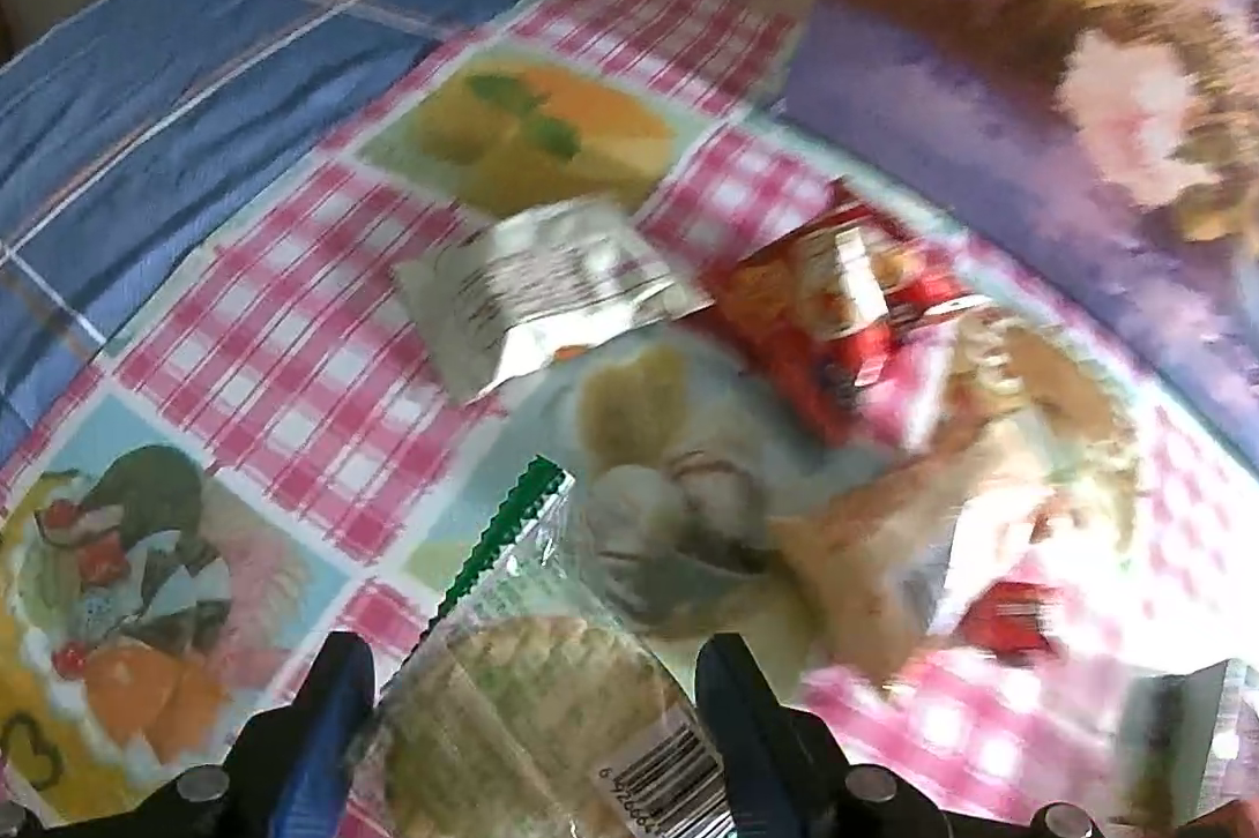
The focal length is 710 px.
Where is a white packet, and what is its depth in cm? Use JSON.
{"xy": [553, 279], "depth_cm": 21.9}
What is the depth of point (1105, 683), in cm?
18.3
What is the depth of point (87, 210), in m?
0.25
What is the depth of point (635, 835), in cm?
9.0
